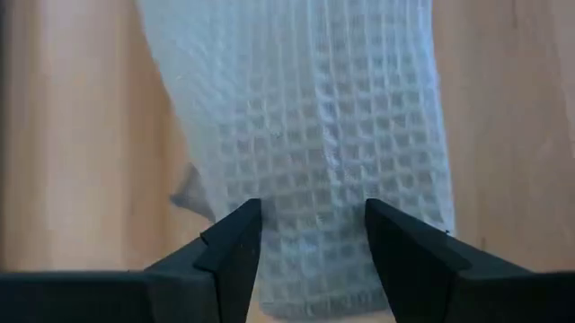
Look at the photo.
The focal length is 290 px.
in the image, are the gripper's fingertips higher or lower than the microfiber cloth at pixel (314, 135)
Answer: lower
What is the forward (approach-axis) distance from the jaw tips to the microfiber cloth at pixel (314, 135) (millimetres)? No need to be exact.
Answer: 8
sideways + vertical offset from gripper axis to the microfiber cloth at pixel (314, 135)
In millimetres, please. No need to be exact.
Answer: left: 1, then up: 29
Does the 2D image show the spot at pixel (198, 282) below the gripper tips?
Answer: yes
